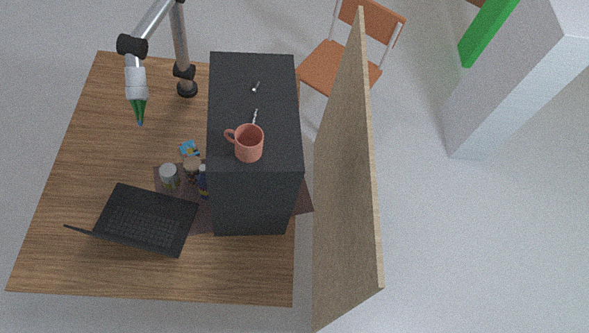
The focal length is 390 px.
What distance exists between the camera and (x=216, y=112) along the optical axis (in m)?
1.205

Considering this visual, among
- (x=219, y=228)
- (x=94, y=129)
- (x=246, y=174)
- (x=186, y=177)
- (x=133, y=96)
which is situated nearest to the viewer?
(x=246, y=174)

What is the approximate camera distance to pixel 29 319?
195.1 cm

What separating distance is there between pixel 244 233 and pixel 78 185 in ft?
2.352

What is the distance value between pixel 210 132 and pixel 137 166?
68.1 centimetres

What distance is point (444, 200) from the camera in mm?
2601

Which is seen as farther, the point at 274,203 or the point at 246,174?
the point at 274,203

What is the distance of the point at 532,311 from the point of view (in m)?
2.309

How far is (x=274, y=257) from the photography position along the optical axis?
157.3cm

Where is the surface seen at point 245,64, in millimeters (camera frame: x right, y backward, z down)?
(-165, -1315, -343)

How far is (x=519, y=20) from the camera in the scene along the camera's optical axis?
2128mm

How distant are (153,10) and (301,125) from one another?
1.489 meters

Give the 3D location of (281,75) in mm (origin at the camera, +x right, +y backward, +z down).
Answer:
(-43, -1313, -307)

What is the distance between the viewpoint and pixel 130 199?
1.598 metres

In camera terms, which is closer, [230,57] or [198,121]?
[230,57]

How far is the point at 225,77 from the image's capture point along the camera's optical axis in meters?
1.277

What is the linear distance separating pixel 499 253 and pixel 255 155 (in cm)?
203.9
